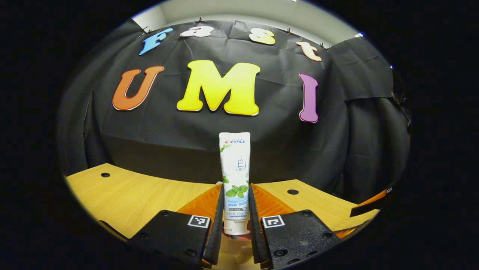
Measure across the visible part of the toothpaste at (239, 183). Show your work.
Real size ≈ 2.9 cm
Opposite edges: (222, 184), (249, 183)
Size in pixels = √((249 - 222)² + (184 - 183)²) = 27 px
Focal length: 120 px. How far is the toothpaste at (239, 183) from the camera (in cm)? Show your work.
Distance = focal length × real size / size in pixels = 120 × 2.9 / 27 = 12.9 cm
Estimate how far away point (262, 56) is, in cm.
51.8
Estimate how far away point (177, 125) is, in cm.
43.7
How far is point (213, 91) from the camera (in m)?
0.464
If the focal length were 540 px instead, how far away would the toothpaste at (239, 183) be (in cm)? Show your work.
Distance = focal length × real size / size in pixels = 540 × 2.9 / 27 = 58.0 cm
